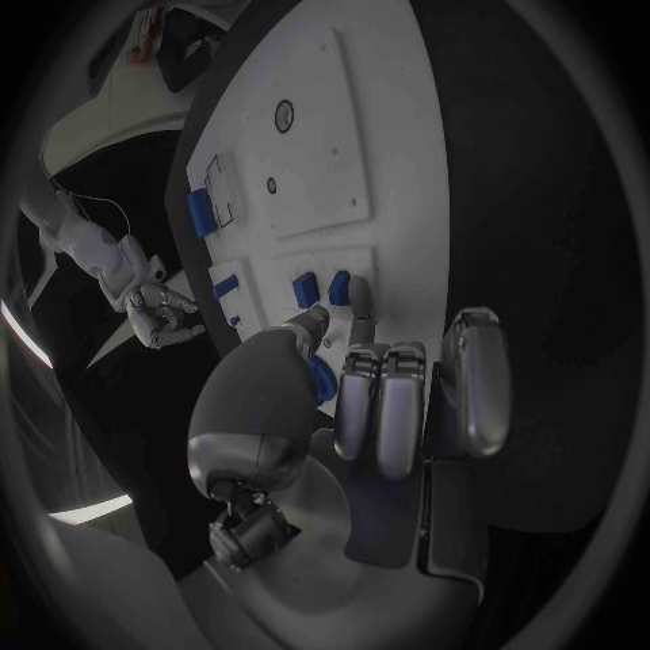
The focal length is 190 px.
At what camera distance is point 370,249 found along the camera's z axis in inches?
4.72

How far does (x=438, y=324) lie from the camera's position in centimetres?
11.9

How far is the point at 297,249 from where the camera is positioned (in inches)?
6.69

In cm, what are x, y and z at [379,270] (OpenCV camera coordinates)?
(3.8, -3.3, 13.0)

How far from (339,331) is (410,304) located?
0.079 metres

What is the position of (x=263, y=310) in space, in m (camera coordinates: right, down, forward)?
(-0.095, -0.018, 0.264)

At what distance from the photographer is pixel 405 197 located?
96 millimetres

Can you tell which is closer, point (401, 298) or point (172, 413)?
point (401, 298)

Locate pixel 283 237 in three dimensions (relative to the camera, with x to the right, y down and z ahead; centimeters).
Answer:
(-4.4, -7.0, 17.4)

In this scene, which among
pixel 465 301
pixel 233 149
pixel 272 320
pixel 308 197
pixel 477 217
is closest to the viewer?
pixel 477 217

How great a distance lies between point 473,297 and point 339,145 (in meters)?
0.117

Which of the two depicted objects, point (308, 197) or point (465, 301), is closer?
point (465, 301)

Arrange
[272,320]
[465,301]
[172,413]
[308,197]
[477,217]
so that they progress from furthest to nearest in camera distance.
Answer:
[172,413], [272,320], [308,197], [465,301], [477,217]

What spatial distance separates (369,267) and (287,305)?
0.366ft

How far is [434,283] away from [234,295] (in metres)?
0.278

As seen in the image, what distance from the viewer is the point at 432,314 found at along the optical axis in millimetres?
118

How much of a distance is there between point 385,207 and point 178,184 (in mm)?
488

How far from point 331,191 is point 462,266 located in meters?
0.095

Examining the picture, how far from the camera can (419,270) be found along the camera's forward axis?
112 millimetres

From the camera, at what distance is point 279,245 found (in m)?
0.182

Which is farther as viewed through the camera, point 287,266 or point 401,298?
point 287,266

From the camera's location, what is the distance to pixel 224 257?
27.5cm

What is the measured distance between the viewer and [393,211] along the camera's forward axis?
10.5 cm
